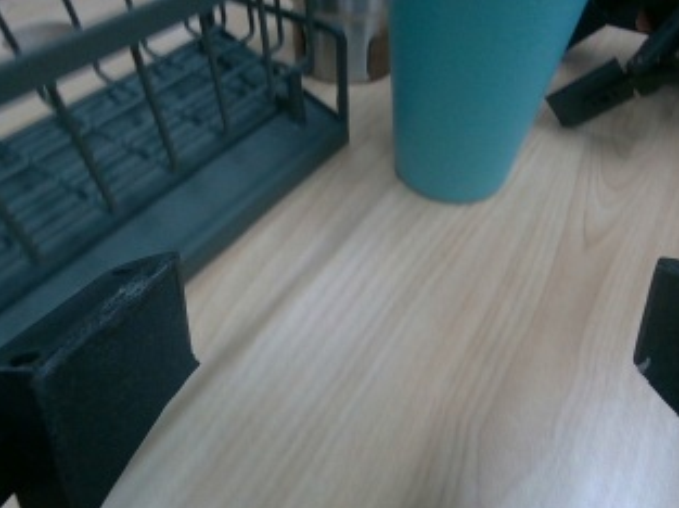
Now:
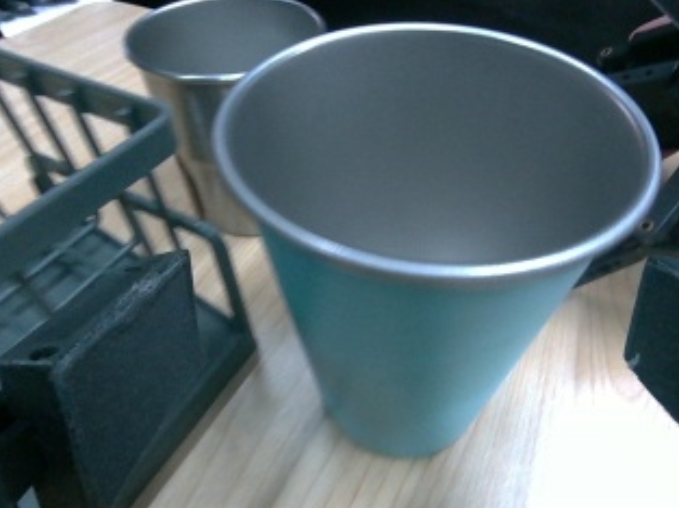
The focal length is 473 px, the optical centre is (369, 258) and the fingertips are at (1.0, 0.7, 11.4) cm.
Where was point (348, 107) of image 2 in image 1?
out of view
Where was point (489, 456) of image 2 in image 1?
[511, 208]
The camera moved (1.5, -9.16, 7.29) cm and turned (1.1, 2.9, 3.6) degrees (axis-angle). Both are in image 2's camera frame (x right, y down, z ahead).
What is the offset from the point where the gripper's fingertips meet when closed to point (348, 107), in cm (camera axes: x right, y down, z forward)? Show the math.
Match in image 1: out of view, so can't triangulate
Depth by eye ≈ 13.0 cm
Right of the camera = (x - centre x) * depth / focal length = (348 - 369) * 13.0 / 473 = -0.6 cm
Down from the camera = (y - centre y) * depth / focal length = (107 - 258) * 13.0 / 473 = -4.2 cm
From the fingertips = (right, down, depth) - fingertips = (-0.6, -4.2, 13.0) - (1.0, 0.7, 11.4) = (-1.6, -4.9, 1.6) cm
Between the fingers? no
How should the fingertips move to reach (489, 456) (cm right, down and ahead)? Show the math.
Match in image 1: (511, 208)
Lens distortion: small
With the camera's turn undone = (511, 208) rotated by (-1.1, -2.9, -3.6) degrees = (482, 210)
Shift in y = 210 - 456 = -246 px
Pixels from centre = 210 - 258 = -48 px
Depth = (focal length * move down - pixels from centre * move ahead) / shift = (473 * (-9.16) - (-48) * 7.29) / (-246) = (-4332.68 - (-349.92)) / (-246) = -3982.76 / (-246) = 16.2 cm
Right of the camera = (x - centre x) * depth / focal length = (489 - 369) * 16.2 / 473 = 4.1 cm
Down from the camera = (y - centre y) * depth / focal length = (456 - 258) * 16.2 / 473 = 6.8 cm
From the fingertips = (right, down, depth) - fingertips = (4.1, 6.8, 16.2) - (1.0, 0.7, 11.4) = (3.1, 6.1, 4.8) cm
Between the fingers? no
